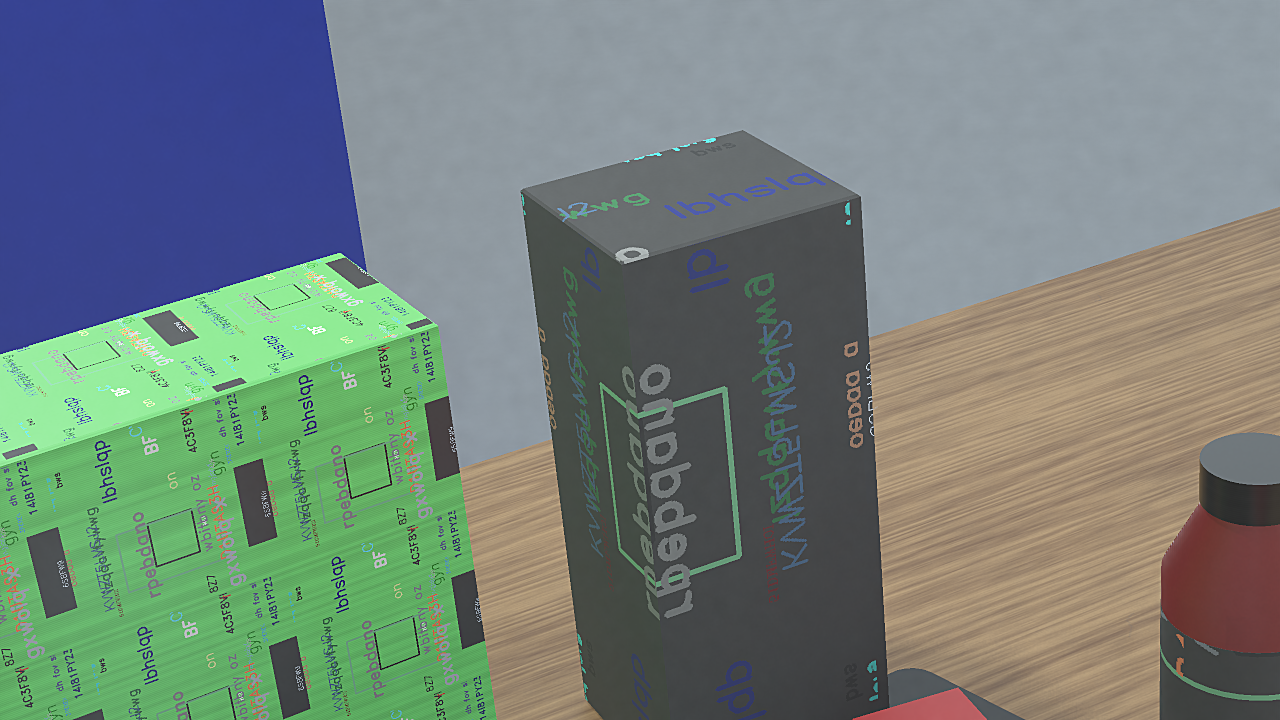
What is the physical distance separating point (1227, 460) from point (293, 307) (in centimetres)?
25.9

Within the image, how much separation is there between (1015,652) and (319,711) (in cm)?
27.4

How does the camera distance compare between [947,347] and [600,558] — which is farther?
[947,347]

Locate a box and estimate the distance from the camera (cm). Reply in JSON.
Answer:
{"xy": [713, 433], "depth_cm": 64.4}

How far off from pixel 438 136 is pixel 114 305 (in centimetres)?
124.3

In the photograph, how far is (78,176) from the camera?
2043 millimetres

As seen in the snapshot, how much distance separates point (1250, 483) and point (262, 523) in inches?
10.42

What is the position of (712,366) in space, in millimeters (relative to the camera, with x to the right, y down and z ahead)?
(21, 2, 636)

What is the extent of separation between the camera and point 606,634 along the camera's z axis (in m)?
0.708

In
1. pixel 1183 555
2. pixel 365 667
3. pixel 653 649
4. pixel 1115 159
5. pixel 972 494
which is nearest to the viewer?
pixel 365 667

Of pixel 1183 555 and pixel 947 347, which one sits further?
pixel 947 347

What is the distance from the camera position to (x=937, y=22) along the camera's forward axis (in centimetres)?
355.8

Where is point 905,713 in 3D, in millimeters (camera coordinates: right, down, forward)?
(79, 105, 664)

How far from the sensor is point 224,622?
0.549 metres

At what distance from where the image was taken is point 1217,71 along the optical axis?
3231 mm

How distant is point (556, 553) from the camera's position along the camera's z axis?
837mm

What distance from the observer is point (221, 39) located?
6.754ft

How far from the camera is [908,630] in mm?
768
